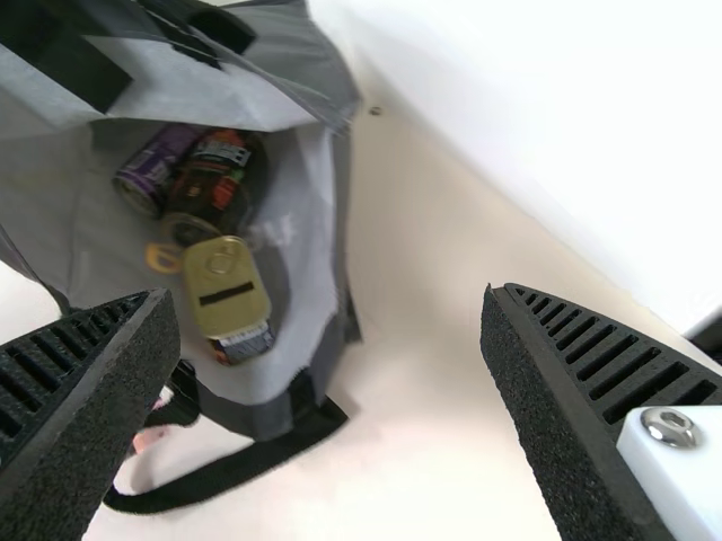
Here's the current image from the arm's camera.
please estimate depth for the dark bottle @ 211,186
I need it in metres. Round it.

0.40 metres

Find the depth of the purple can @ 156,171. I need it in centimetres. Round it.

43 centimetres

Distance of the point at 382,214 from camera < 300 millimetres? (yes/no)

no

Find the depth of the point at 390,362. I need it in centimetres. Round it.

36 centimetres

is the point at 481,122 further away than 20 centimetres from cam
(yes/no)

yes

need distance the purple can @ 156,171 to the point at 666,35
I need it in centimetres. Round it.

42 centimetres

